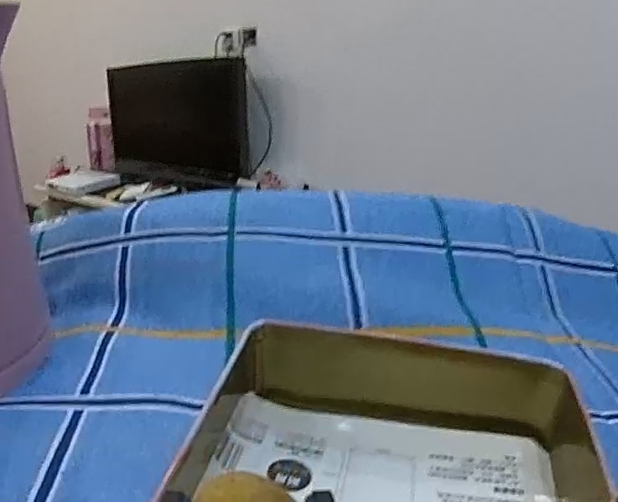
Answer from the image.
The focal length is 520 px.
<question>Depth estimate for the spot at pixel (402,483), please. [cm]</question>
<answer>It's about 19.7 centimetres away.</answer>
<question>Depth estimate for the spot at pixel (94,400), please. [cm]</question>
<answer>It's about 23.5 centimetres away.</answer>
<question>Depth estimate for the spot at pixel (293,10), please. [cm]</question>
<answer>It's about 161.2 centimetres away.</answer>
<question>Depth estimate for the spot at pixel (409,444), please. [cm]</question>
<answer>It's about 21.9 centimetres away.</answer>
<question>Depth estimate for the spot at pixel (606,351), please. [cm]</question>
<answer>It's about 31.4 centimetres away.</answer>
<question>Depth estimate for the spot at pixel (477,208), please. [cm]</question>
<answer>It's about 39.7 centimetres away.</answer>
